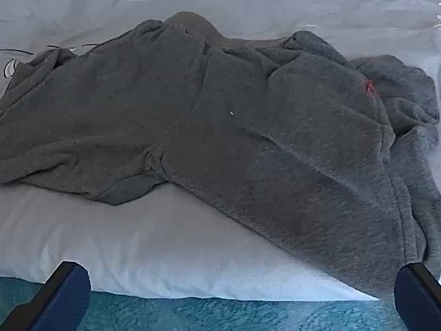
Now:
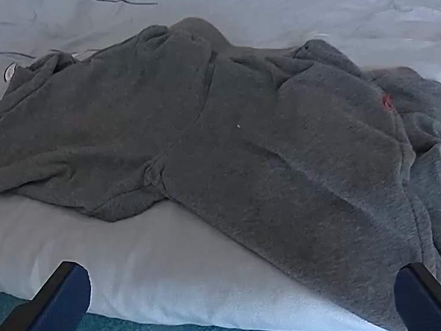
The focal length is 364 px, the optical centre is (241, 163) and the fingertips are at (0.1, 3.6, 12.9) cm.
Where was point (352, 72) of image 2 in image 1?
[337, 61]
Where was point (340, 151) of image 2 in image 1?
[325, 134]
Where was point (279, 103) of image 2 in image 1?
[268, 91]
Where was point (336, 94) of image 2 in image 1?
[321, 82]
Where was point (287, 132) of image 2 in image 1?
[276, 117]
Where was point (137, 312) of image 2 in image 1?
[142, 287]
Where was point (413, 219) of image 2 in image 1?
[393, 193]
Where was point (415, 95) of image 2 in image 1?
[397, 81]
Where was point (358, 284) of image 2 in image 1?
[345, 254]
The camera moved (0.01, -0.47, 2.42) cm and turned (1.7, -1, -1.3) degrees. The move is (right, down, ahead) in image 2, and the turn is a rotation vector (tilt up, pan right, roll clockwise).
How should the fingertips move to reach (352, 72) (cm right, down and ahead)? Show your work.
Match in image 1: (337, 61)
Lens distortion: small
Corrected for the turn = (337, 61) rotated by (-1.7, 1, 1.3) degrees = (345, 74)
Disparity in x = 345 − 352 = -7 px, too small to triangulate
Depth ≈ 32.3 cm
Right of the camera ≈ 10.4 cm
Down from the camera ≈ -8.5 cm
From the fingertips = (right, down, depth) − fingertips = (10.4, -8.5, 32.3) − (0.1, 3.6, 12.9) = (10.3, -12.1, 19.4) cm
Is that point where the fingertips would close? no
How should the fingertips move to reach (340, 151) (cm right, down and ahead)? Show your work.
Match in image 1: (325, 134)
Lens distortion: small
Corrected for the turn = (325, 134) rotated by (-1.7, 1, 1.3) degrees = (332, 147)
Disparity in x = 332 − 340 = -8 px, too small to triangulate
Depth ≈ 26.2 cm
Right of the camera ≈ 7.3 cm
Down from the camera ≈ -0.9 cm
From the fingertips = (right, down, depth) − fingertips = (7.3, -0.9, 26.2) − (0.1, 3.6, 12.9) = (7.2, -4.5, 13.3) cm
Is that point where the fingertips would close? no
